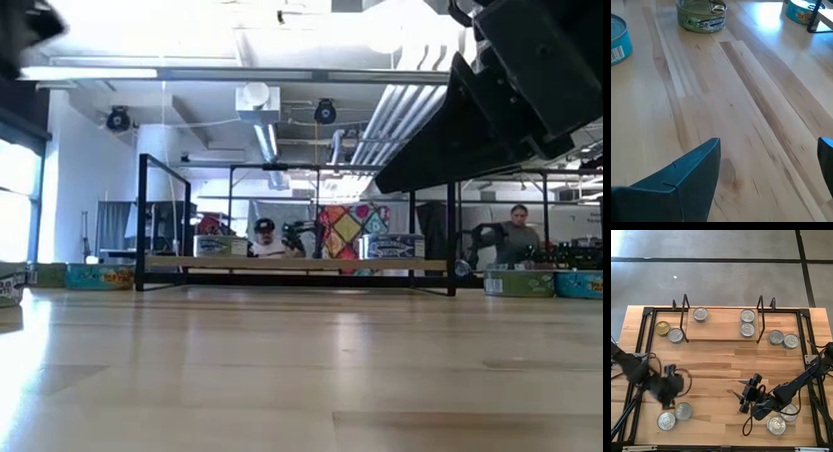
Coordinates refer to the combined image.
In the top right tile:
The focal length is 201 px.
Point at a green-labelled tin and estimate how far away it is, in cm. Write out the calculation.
Position in the image: (701, 15)
Opposite edges: (677, 16), (725, 16)
Apparent size = 725 - 677 = 48 px
Physical size: about 7.9 cm
Distance from the camera = focal length * physical size / apparent size = 201 * 7.9 / 48 = 33.1 cm
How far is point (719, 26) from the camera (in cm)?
35.1
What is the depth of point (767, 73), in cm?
29.9
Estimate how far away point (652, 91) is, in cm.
23.3
